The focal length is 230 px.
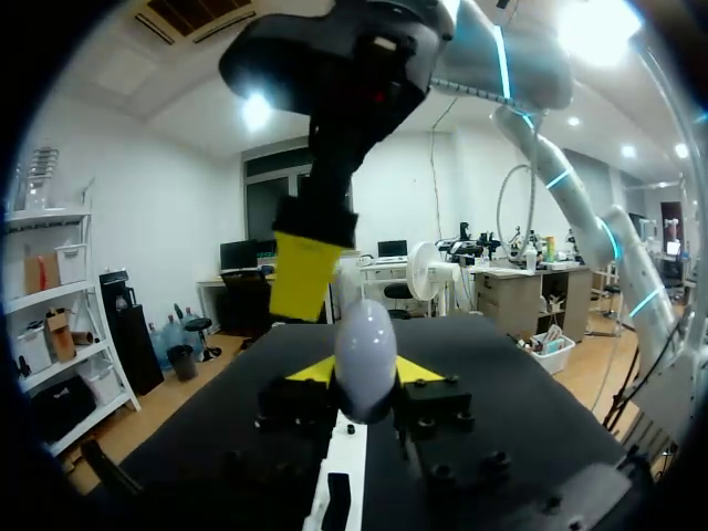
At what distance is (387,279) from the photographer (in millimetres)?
2541

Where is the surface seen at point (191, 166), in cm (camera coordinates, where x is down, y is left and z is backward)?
(-128.9, 213.6, -208.6)

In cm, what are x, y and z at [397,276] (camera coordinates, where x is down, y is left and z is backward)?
(6.1, -36.6, -252.6)

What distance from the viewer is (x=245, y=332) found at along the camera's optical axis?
102.34 inches

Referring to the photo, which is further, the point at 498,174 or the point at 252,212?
the point at 252,212

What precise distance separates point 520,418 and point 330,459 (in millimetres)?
263

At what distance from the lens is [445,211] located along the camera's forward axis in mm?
2763

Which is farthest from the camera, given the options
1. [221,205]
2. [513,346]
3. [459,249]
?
[221,205]

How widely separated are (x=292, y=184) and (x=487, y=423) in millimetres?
3329

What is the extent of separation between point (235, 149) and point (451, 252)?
3.083m

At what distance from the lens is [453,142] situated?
8.665ft

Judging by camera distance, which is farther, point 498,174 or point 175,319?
point 498,174

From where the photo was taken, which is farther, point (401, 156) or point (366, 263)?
point (401, 156)

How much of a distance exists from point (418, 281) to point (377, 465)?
1068 millimetres

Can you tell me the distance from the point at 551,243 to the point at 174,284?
353.3 cm

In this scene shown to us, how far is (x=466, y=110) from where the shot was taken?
2.099 m

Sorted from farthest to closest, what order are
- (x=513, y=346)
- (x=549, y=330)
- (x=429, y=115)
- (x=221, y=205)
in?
(x=221, y=205) > (x=429, y=115) > (x=549, y=330) > (x=513, y=346)

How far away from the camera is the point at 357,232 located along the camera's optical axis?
2902 millimetres

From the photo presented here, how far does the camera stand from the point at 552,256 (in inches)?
52.83

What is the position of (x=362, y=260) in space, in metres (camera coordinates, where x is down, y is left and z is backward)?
(-0.099, 0.018, -2.341)

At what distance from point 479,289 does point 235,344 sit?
8.214 ft

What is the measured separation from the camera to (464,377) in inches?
14.30

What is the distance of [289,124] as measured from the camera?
229.8 centimetres
